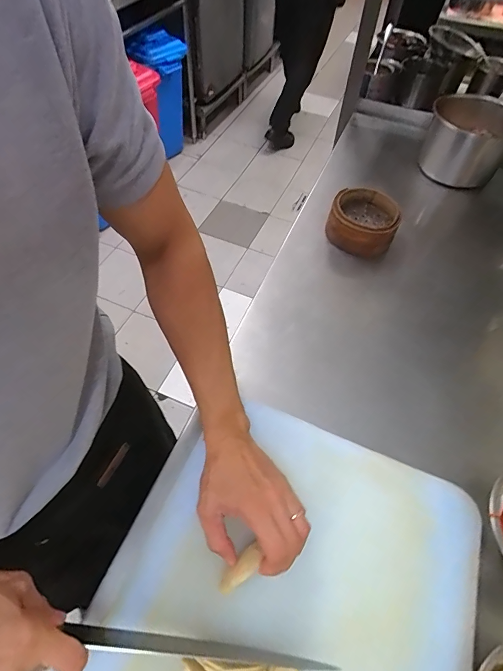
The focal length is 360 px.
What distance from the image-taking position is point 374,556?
15.55 inches

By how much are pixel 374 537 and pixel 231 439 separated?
196 millimetres

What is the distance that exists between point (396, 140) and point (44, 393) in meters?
1.024

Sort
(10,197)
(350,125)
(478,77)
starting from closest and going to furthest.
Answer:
(10,197)
(350,125)
(478,77)

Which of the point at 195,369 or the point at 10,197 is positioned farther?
the point at 195,369

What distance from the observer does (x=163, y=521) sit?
0.451 meters

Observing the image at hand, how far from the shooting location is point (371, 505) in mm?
422

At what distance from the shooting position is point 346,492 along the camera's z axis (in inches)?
17.08

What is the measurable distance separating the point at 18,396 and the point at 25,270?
101 millimetres

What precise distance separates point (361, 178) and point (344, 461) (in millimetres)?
836

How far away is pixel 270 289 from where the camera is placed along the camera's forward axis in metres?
0.700

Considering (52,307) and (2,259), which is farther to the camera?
(52,307)

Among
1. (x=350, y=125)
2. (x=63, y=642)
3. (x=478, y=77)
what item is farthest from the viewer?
(x=478, y=77)

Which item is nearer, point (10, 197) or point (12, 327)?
point (10, 197)

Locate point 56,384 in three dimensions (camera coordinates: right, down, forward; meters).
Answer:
(-0.162, 0.041, 0.303)

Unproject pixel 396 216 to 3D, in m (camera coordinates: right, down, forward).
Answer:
(0.280, -0.230, 0.705)

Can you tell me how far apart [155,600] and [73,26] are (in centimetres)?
51.0

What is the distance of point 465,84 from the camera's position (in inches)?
54.10

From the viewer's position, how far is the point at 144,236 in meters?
0.369

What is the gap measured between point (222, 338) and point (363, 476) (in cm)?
23.9

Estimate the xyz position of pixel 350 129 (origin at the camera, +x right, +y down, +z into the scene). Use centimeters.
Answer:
(27.2, -56.7, 100.0)

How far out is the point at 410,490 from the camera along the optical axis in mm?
425

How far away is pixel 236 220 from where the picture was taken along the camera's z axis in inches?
83.88
